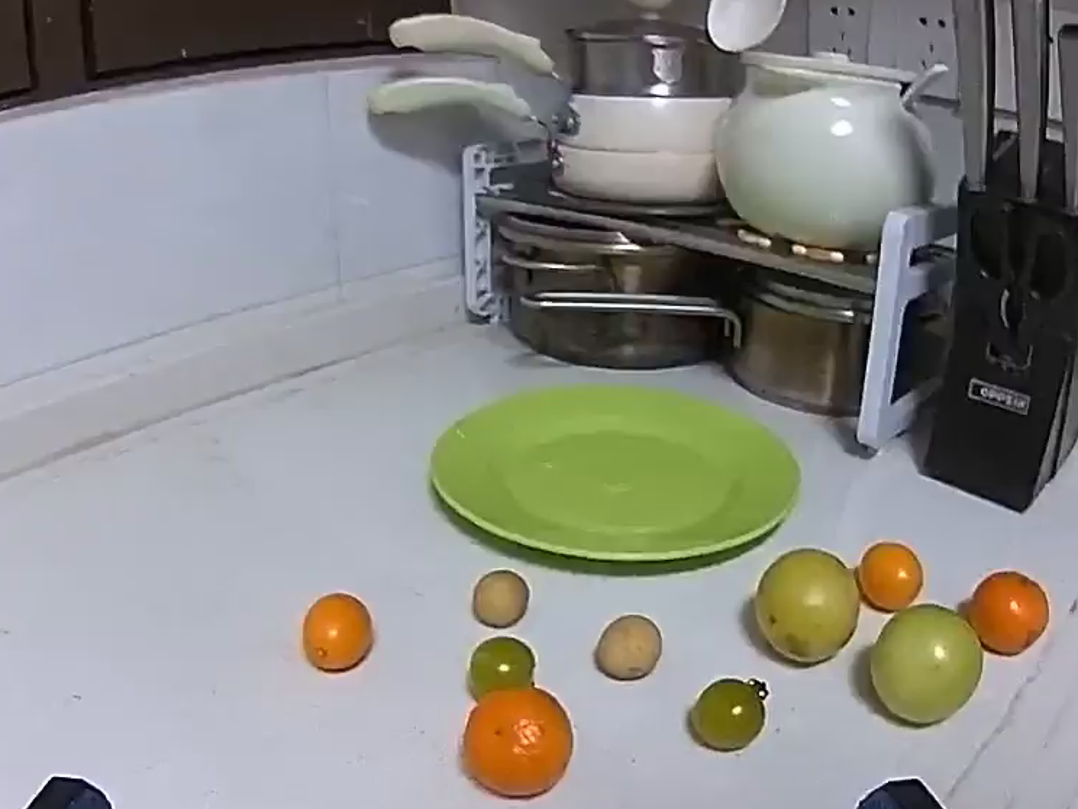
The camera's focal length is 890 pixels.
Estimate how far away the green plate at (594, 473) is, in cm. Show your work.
Actual size ≈ 21.8 cm
Edges: (431, 461), (798, 486)
Size in pixels = √((798 - 431)² + (486 - 461)²) = 368 px
Distance = focal length · actual size / size in pixels = 890 · 21.8 / 368 = 52.7 cm
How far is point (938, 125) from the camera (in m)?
0.605
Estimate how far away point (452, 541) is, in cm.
48.7
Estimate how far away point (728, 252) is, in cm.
57.4
